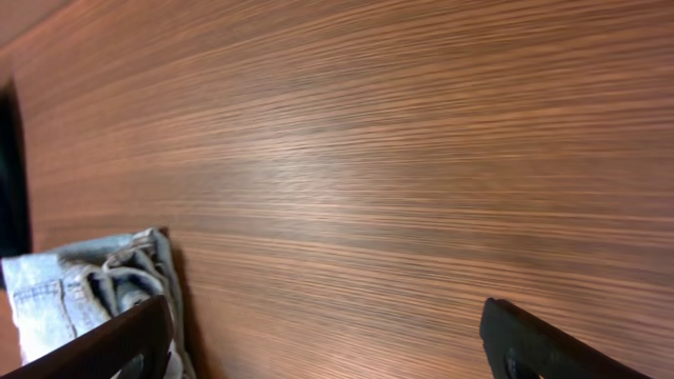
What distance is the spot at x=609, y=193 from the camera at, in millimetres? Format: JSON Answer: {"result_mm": 136}
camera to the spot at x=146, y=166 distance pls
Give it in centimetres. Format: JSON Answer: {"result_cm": 29.4}
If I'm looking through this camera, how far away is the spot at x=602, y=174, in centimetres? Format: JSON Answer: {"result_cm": 13.7}
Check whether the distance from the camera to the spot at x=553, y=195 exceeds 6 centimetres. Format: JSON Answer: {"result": true}
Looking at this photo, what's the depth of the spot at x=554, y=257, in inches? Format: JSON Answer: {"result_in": 5.8}
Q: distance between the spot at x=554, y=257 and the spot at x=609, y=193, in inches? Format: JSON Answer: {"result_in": 1.3}
